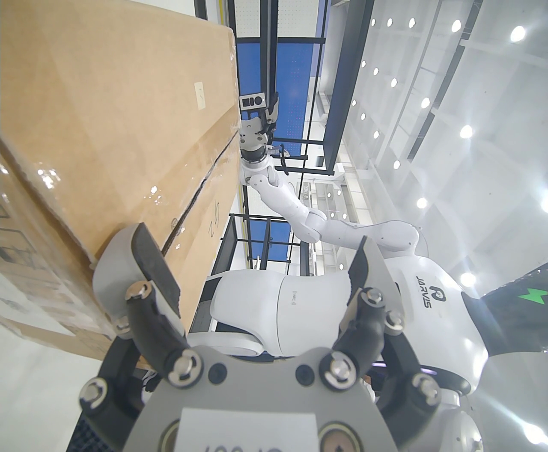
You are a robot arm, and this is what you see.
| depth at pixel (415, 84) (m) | 4.086 |
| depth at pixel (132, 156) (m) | 0.100 |
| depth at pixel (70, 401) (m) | 0.240 |
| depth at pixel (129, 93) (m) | 0.091 |
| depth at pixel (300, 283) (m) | 0.556 |
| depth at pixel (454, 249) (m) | 3.491 |
